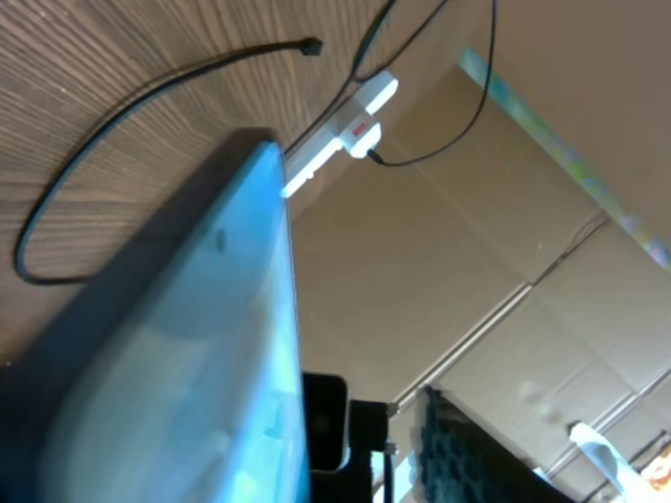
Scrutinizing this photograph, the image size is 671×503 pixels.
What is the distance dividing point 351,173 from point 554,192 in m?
0.420

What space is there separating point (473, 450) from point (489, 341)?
953mm

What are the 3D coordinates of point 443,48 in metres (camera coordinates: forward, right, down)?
(0.757, 0.178, -0.336)

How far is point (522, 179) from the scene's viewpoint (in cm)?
95.8

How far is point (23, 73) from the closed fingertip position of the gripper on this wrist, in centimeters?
18.2

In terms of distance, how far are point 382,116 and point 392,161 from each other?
0.551 ft

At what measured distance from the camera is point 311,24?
13.11 inches

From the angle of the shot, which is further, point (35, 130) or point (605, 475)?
point (605, 475)

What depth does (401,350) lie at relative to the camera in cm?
96.8

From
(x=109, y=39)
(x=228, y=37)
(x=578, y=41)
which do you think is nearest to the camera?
(x=109, y=39)

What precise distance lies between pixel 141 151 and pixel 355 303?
72.2 cm

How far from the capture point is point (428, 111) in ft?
3.179

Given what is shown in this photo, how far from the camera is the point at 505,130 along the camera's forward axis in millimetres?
961

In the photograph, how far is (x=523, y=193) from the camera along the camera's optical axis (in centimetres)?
95.8

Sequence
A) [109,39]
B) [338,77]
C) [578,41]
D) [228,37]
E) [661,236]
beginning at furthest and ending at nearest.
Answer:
[661,236] > [578,41] > [338,77] > [228,37] > [109,39]

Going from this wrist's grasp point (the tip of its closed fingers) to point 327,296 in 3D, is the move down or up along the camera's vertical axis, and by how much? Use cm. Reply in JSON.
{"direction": "down", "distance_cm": 6.3}

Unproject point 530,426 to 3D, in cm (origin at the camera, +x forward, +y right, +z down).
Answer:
(95.6, 40.4, 36.4)

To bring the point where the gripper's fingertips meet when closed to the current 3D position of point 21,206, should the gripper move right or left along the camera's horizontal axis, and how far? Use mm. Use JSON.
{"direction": "left", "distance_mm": 168}

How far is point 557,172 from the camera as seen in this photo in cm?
95.5

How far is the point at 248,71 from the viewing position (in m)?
0.320

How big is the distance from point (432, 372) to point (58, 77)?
2.955 ft

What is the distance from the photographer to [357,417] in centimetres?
21.1

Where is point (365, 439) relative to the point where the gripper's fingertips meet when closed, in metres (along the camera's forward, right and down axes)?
(0.112, 0.019, 0.052)

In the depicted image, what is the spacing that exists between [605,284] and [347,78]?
2.455 feet

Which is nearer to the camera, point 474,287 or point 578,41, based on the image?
point 578,41

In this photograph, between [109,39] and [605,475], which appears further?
[605,475]

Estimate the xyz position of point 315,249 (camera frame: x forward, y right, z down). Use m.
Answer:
(0.977, -0.045, -0.005)
